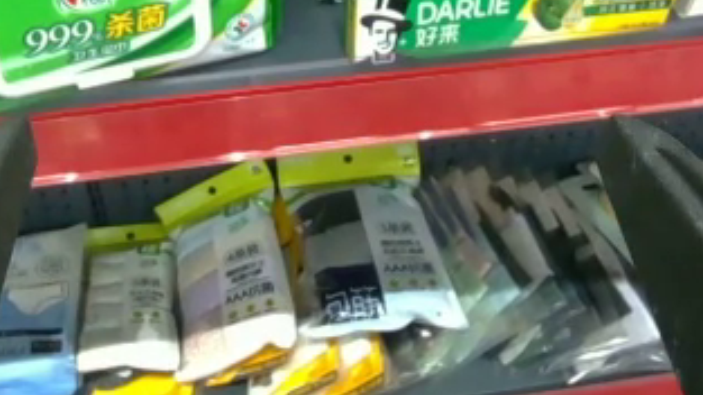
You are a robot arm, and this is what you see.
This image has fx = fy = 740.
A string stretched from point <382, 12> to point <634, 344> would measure 64.8 cm.
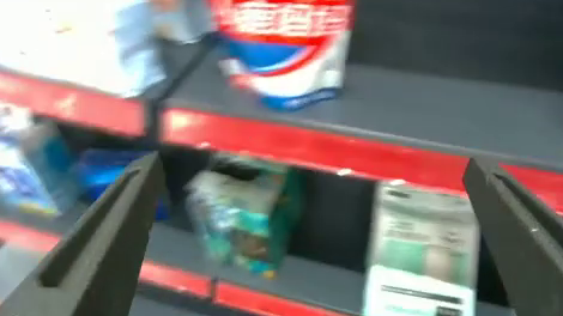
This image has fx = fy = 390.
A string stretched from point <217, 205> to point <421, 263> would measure 34.6 cm.
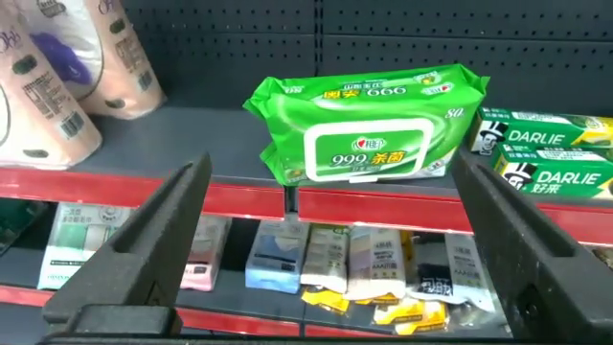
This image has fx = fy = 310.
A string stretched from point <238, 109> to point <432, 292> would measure 51.4 cm.
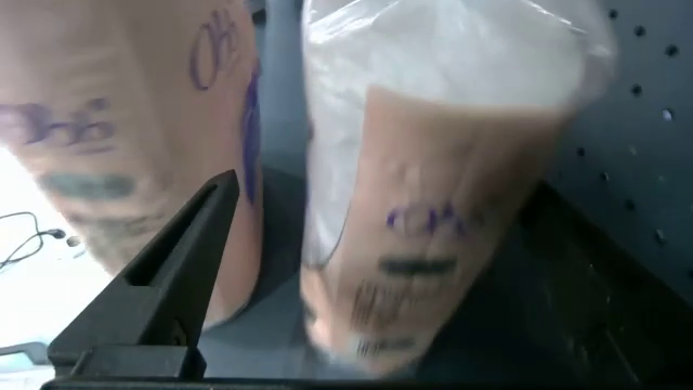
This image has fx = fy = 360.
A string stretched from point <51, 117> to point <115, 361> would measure 7.6 cm.
